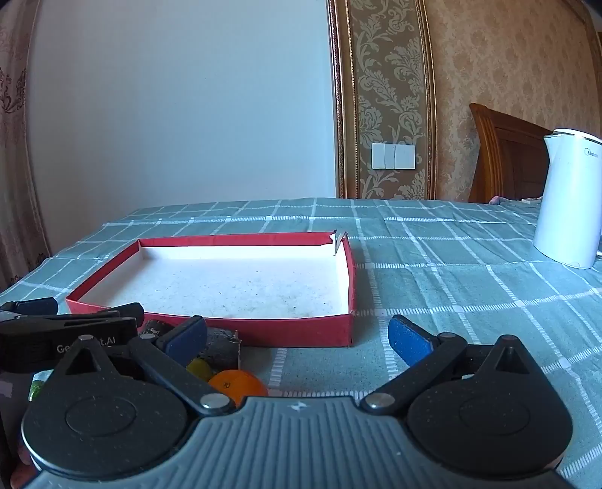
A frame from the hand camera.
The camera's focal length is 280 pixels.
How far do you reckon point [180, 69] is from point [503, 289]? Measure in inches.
42.0 inches

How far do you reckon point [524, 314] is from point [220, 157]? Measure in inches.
36.4 inches

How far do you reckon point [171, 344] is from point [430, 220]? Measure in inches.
22.0 inches

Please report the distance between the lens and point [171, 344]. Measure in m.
0.091 meters

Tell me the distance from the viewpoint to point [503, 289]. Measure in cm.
28.9 centimeters

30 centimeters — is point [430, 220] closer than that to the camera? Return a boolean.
false

